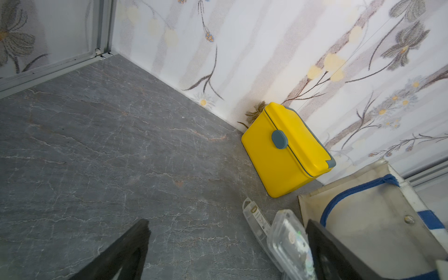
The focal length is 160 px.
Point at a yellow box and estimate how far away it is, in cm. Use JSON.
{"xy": [290, 158], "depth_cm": 37.4}
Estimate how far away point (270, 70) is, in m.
0.470
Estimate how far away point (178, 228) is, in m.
0.251
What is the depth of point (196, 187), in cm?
31.3
